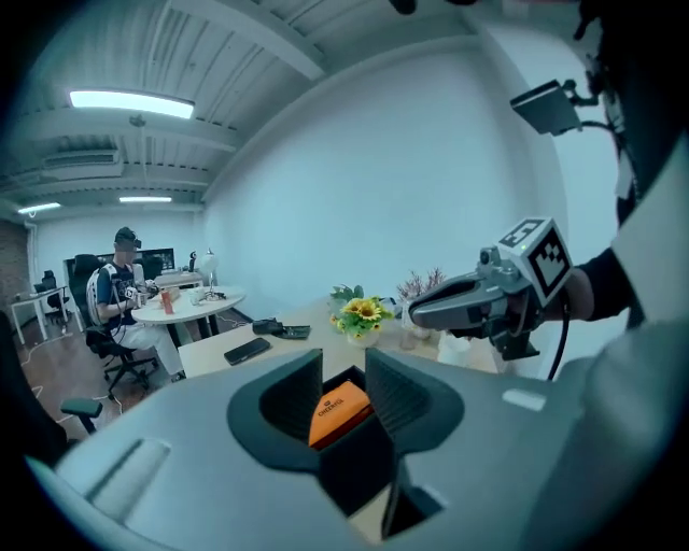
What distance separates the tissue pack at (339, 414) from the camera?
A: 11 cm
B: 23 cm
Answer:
B
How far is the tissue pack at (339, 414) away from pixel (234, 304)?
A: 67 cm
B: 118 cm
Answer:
B
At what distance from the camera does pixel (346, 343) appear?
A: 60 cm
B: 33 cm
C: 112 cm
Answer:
A
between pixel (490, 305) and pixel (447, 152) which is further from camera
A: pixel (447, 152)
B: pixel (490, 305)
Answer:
A
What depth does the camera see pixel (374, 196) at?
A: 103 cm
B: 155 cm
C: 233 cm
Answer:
A
